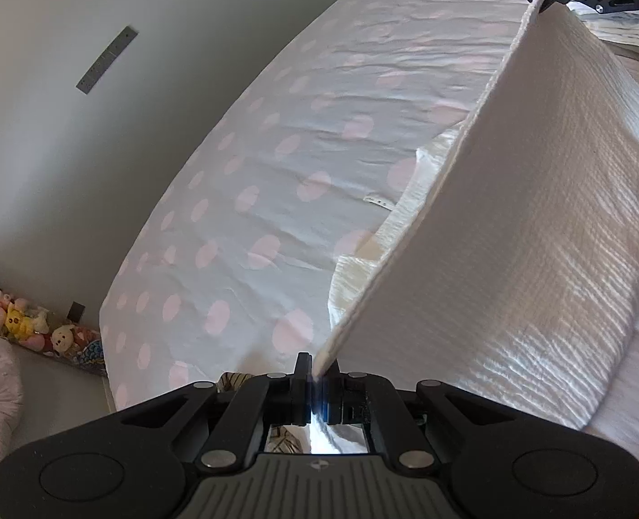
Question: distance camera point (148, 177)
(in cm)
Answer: Roughly 167.8 centimetres.

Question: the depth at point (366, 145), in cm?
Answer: About 56.6 centimetres from the camera.

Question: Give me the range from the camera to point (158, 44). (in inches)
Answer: I'd estimate 55.1 inches.

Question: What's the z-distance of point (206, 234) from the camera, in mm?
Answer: 744 millimetres.

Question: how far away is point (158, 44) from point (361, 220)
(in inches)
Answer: It comes to 67.8 inches.

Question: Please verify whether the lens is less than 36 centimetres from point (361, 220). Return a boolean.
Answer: False

